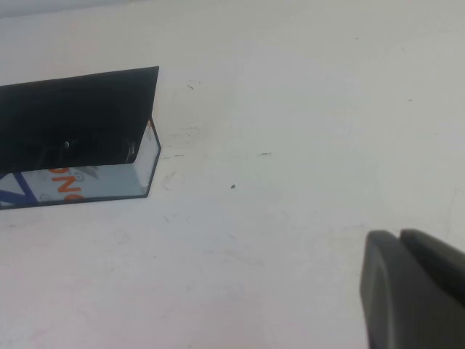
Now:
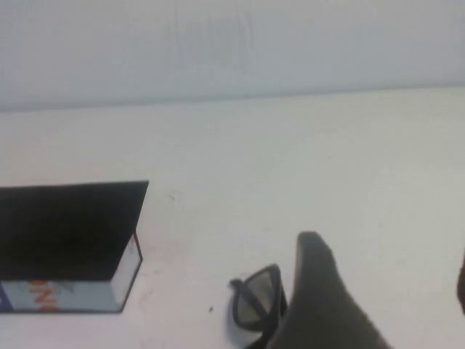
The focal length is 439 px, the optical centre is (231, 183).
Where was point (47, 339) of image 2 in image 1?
[77, 222]
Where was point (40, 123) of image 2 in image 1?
[47, 32]
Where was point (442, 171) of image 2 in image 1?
out of view
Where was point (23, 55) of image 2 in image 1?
out of view
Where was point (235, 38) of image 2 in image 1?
out of view
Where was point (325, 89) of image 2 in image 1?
out of view
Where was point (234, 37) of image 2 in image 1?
out of view
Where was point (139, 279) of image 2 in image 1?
[161, 165]
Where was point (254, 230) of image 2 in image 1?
[274, 111]
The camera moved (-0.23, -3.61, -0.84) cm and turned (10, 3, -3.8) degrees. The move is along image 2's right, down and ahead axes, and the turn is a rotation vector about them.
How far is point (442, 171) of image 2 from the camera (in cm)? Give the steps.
Match in image 1: out of view, so can't triangulate
Estimated depth ≈ 45.7 cm
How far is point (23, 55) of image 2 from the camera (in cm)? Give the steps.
Match in image 1: out of view, so can't triangulate
Estimated depth ≈ 68.6 cm
